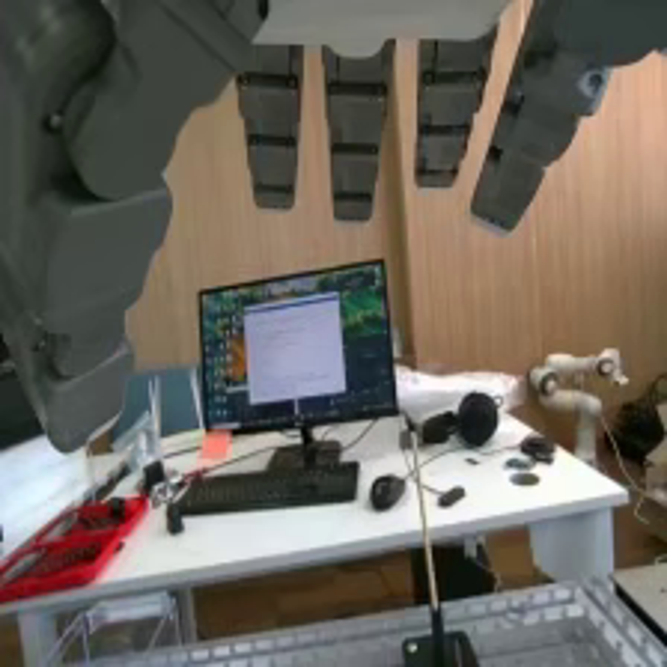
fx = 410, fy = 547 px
Pulling a blind down over this picture from the top, which disappears first: the mouse or the monitor?
a: the mouse
b: the monitor
b: the monitor
Suppose you tipped the photo onto its side so its top edge faced right. Which of the monitor or the mouse would sit nearer the left edge?
a: the monitor
b: the mouse
b: the mouse
